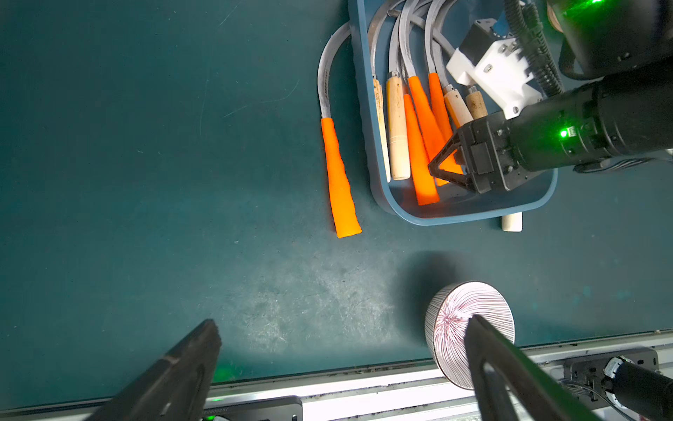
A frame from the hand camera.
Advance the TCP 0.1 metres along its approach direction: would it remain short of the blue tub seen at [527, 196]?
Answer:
Yes.
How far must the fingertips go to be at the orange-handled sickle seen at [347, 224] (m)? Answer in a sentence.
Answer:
The orange-handled sickle seen at [347, 224] is 0.197 metres away.
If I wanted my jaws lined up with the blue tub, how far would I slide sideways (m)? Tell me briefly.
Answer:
Probably 0.251 metres right.
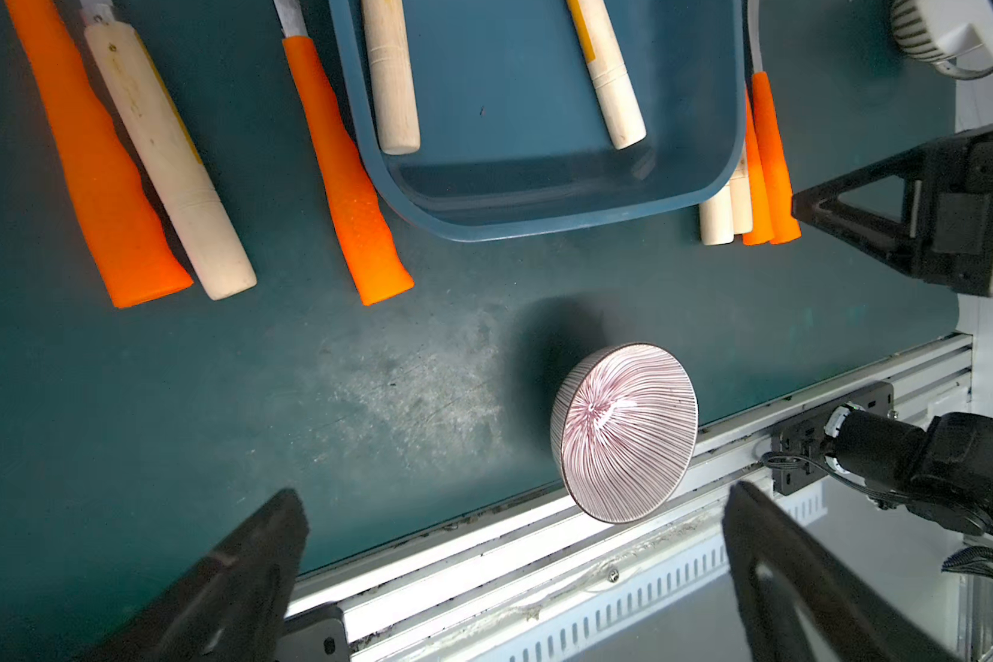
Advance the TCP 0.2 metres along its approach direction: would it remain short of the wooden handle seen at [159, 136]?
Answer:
No.
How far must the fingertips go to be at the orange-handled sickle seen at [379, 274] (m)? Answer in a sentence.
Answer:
The orange-handled sickle seen at [379, 274] is 0.168 metres away.
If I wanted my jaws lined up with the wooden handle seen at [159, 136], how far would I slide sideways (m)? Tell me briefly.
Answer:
Probably 0.161 metres left.
